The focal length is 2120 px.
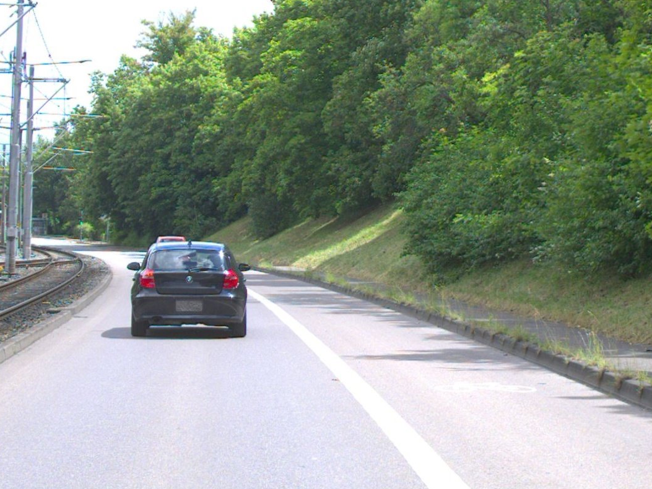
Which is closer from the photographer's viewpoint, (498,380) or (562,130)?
(498,380)

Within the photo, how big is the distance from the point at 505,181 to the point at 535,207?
3.88 metres

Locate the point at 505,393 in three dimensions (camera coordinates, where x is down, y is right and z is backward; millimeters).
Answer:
(1441, 1749, -20675)

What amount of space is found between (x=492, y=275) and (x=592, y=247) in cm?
962

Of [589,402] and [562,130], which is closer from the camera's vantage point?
[589,402]

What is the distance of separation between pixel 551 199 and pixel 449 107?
40.1 ft

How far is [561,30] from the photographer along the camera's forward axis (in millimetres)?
43814

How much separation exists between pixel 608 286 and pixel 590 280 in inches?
91.1

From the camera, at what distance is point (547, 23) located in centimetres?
4365

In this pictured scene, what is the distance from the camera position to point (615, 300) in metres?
33.2

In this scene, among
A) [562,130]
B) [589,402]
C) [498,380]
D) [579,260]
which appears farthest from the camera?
[562,130]

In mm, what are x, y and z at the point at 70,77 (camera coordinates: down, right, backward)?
(-6236, -9621, -79680)

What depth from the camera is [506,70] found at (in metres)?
44.1

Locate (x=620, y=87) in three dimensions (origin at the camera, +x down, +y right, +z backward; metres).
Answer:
(-2.68, 5.06, -36.51)

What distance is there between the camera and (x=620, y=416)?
717 inches

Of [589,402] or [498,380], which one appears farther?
[498,380]

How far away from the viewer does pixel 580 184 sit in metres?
35.7

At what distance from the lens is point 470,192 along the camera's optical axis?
1912 inches

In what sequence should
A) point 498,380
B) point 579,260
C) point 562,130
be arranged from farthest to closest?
1. point 562,130
2. point 579,260
3. point 498,380

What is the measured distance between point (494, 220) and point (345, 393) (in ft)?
71.7

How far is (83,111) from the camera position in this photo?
79593 millimetres

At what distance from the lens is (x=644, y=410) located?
746 inches

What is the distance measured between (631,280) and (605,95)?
13.1 ft
